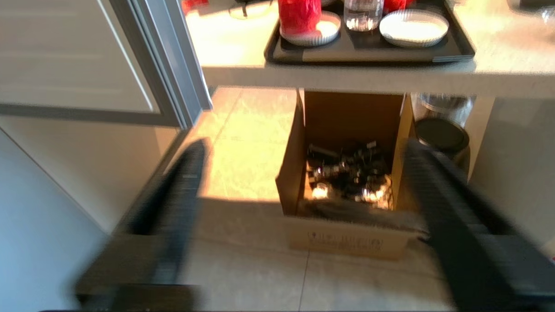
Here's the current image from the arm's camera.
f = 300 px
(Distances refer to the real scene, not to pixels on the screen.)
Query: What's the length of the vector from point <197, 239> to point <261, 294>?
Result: 36 cm
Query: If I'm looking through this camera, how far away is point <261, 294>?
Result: 106 cm
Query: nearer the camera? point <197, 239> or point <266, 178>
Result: Point <197, 239>
